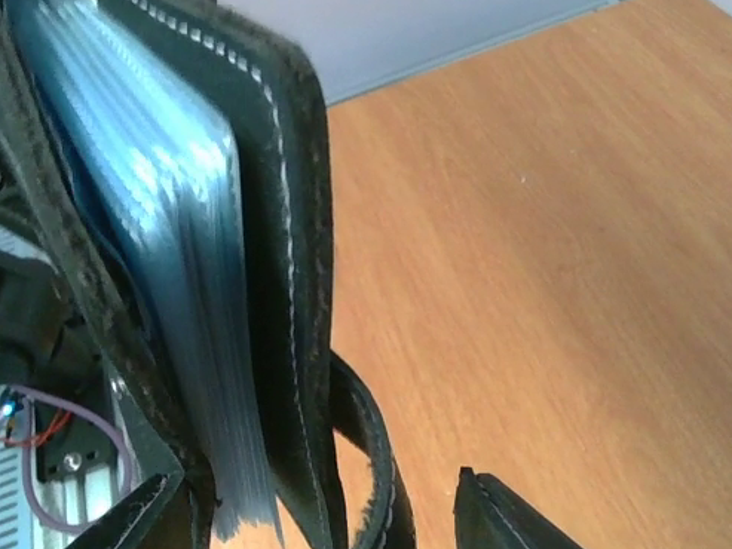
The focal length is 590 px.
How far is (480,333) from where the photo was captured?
0.505 metres

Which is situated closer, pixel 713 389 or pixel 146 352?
pixel 146 352

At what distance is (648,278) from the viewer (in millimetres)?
514

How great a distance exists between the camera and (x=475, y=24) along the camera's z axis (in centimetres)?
76.5

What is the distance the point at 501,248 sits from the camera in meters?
0.551

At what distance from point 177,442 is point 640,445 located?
0.440m

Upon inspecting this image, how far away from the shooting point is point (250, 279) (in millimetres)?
67

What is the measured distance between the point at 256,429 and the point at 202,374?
0.015 metres

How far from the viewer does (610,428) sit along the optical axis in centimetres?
44.7

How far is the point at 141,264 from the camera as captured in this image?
0.062 m

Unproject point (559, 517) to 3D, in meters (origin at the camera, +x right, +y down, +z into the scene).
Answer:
(0.136, 0.172, 0.416)

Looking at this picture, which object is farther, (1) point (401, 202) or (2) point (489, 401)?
(1) point (401, 202)

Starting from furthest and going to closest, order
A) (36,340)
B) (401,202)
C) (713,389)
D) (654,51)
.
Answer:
1. (654,51)
2. (401,202)
3. (713,389)
4. (36,340)

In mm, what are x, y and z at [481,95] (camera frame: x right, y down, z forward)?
(127, -198, 668)

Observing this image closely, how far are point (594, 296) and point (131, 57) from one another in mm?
498

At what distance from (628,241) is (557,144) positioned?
133mm

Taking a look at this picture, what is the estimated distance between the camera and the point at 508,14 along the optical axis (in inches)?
30.40
